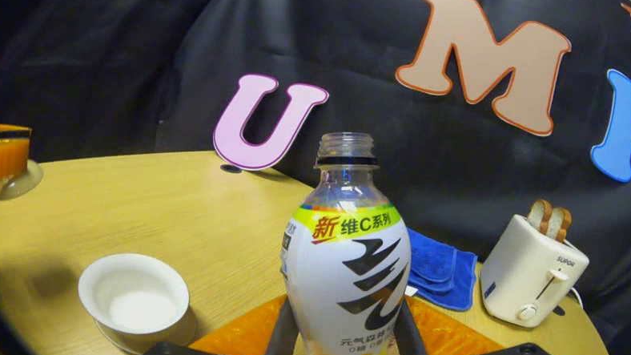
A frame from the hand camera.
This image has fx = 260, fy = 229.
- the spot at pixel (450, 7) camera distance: 15.8 in
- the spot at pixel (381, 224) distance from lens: 3.9 in
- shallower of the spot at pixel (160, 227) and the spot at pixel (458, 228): the spot at pixel (160, 227)
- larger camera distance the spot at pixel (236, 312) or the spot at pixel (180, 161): the spot at pixel (180, 161)
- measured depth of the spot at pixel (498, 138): 18.3 in
